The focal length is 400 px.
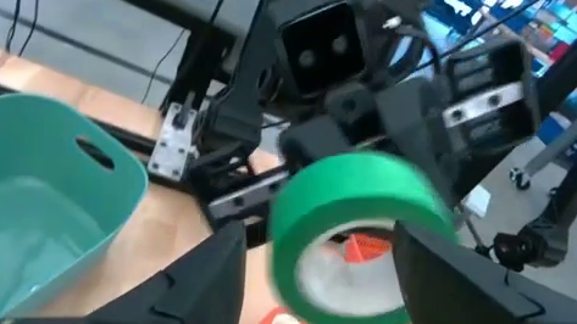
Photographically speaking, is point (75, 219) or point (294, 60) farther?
point (75, 219)

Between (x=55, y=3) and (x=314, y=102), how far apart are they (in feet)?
9.69

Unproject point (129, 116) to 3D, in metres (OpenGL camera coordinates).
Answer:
(-0.270, 0.078, -0.666)

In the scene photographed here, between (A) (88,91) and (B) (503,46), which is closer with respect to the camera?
(B) (503,46)

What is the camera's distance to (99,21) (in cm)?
261.9

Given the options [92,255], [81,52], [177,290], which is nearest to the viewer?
[177,290]

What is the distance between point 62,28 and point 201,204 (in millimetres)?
2664

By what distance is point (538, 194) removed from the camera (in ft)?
12.79

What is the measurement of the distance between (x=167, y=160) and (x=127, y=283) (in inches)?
8.33

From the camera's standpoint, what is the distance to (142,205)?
54.3 cm

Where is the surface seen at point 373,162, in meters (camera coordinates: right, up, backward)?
(0.029, 0.000, -0.133)

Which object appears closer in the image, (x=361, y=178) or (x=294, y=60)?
(x=361, y=178)

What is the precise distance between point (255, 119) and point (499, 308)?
0.49m

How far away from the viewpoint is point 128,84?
2.25 meters

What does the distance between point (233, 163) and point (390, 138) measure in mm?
88

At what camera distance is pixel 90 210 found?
47.4 cm

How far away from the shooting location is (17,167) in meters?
0.46

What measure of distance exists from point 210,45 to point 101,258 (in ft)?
1.48

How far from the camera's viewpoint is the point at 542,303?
62 millimetres

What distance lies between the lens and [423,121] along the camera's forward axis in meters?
0.18

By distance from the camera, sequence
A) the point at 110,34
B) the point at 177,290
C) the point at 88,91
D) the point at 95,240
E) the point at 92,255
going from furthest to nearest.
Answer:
the point at 110,34, the point at 88,91, the point at 95,240, the point at 92,255, the point at 177,290

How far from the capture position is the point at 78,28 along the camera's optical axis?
2.45 meters

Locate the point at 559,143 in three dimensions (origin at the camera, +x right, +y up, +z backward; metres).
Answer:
(2.608, 0.181, -3.818)
